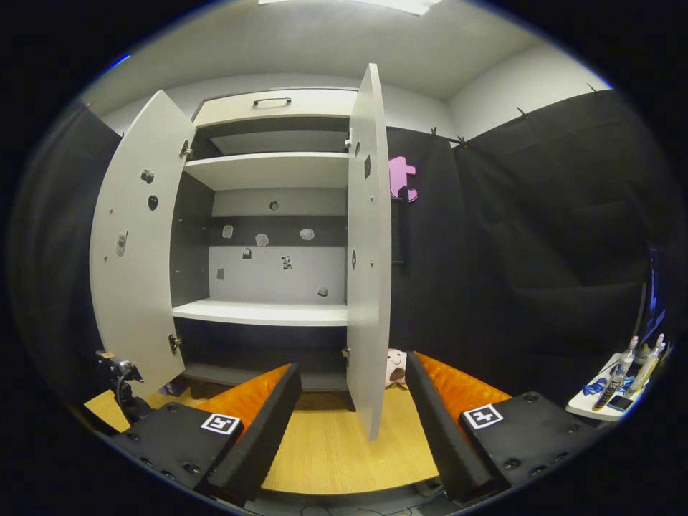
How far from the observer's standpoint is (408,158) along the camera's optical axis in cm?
108.3

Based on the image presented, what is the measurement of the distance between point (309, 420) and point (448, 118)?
2686 mm

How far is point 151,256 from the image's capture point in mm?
403

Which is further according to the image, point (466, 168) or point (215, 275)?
point (466, 168)

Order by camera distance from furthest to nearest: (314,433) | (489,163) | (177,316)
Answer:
(489,163), (177,316), (314,433)

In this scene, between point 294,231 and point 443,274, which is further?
point 443,274

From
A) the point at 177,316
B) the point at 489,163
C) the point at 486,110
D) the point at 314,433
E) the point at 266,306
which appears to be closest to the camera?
the point at 314,433

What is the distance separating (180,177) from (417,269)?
101.6cm

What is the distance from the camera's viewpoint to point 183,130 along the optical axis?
16.92 inches

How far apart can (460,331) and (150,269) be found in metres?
1.281

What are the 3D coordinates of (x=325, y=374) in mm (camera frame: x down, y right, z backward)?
(396, -58, -608)

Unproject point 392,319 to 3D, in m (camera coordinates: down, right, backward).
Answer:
(0.316, 0.220, -0.994)

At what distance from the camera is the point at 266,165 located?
57.0cm

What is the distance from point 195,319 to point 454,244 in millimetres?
1166

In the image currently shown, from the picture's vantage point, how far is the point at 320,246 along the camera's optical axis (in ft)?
2.649

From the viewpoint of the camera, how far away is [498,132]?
88.2 cm

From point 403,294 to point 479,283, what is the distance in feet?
1.341

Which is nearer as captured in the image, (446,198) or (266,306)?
(266,306)

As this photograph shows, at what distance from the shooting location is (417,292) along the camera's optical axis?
1016 millimetres

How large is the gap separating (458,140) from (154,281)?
5.492 ft

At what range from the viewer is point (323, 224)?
31.93 inches

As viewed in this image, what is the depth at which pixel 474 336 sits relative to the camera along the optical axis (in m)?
0.973

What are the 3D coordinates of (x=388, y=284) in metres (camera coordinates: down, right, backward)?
(0.038, 0.056, -0.284)
